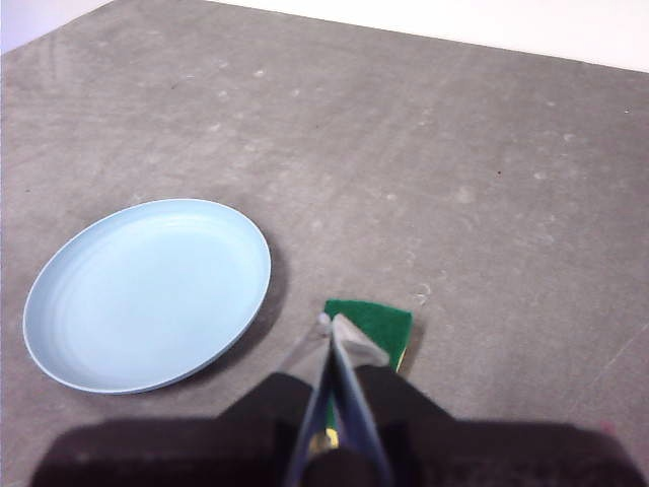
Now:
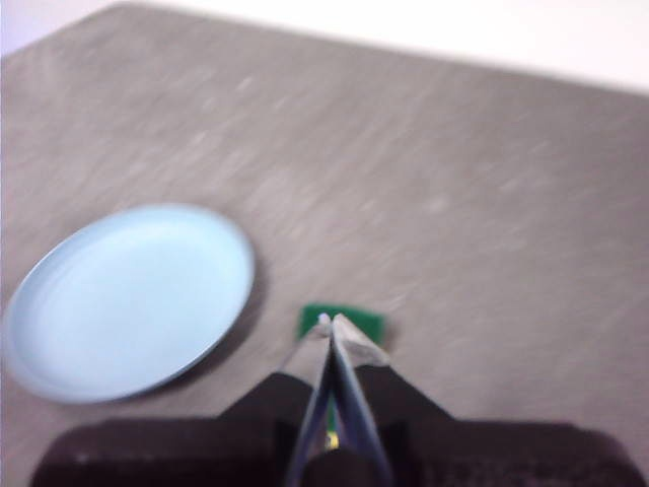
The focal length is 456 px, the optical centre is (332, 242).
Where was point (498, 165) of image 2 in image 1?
[525, 156]
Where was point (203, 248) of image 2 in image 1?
[221, 240]
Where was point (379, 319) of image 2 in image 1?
[406, 314]
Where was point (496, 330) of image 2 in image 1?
[529, 326]
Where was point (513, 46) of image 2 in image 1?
[537, 34]
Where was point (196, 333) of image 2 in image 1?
[216, 328]
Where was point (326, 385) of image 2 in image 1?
on the gripper
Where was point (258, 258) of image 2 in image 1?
[278, 250]
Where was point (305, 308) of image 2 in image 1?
[329, 303]
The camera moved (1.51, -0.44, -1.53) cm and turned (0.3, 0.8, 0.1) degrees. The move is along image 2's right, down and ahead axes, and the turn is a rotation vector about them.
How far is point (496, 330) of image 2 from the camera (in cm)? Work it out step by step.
Match in image 1: (529, 326)
Lens distortion: small
Without the rotation = (529, 326) rotated by (-0.3, -0.8, -0.1) degrees = (522, 328)
Shift in x = 522 - 496 = 26 px
Pixels from centre = 522 - 332 = 190 px
Depth = (focal length * move right - pixels from centre * move ahead) / shift = (456 * 1.51 - 190 * (-1.53)) / 26 = (688.56 - (-290.7)) / 26 = 979.26 / 26 = 37.7 cm
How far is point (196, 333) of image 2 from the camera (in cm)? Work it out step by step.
Match in image 1: (216, 328)
Lens distortion: small
Without the rotation = (216, 328) rotated by (-0.3, -0.8, -0.1) degrees = (209, 331)
Shift in x = 209 - 196 = 13 px
Pixels from centre = 209 - 332 = -123 px
Depth = (focal length * move right - pixels from centre * move ahead) / shift = (456 * 1.51 - (-123) * (-1.53)) / 13 = (688.56 - 188.19) / 13 = 500.37 / 13 = 38.5 cm
